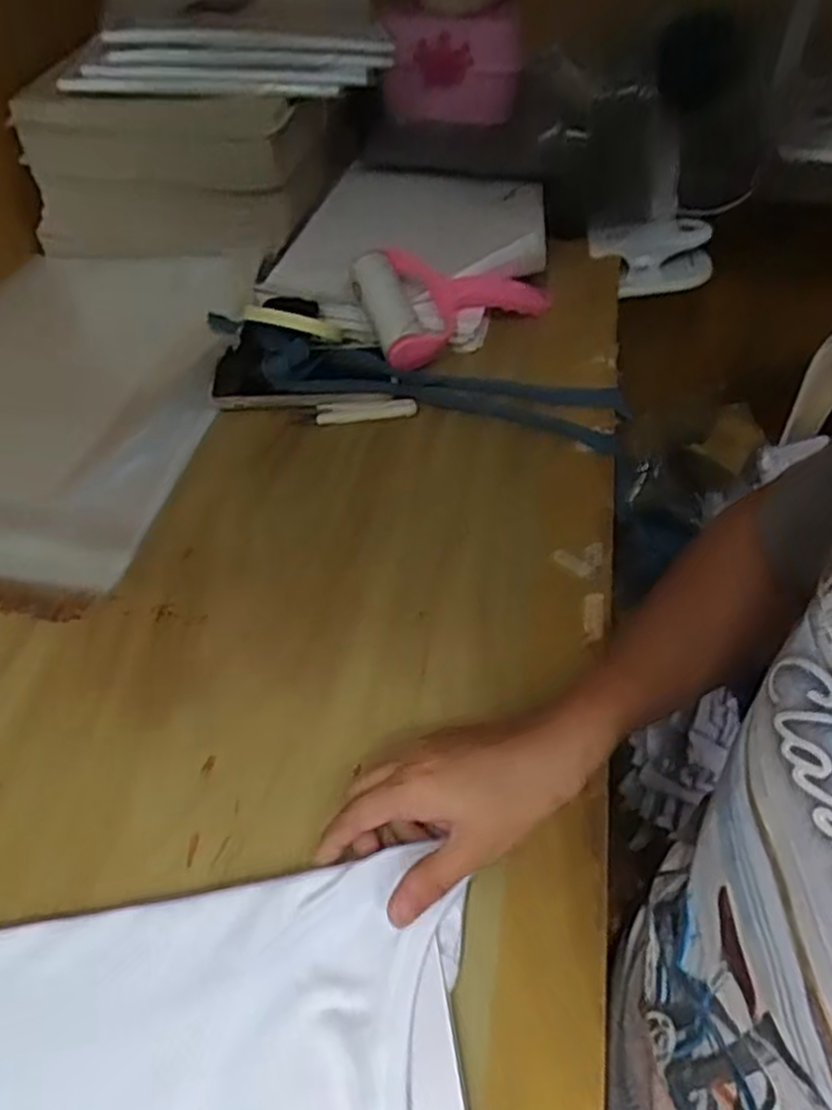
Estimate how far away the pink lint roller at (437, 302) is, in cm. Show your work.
Opposite edges: (357, 299), (549, 299)
Actual size ≈ 17.3 cm
Size in the image = 549 - 357 = 192 px
Focal length ≈ 780 px
Depth = focal length * actual size / size in the image = 780 * 17.3 / 192 = 70.3 cm
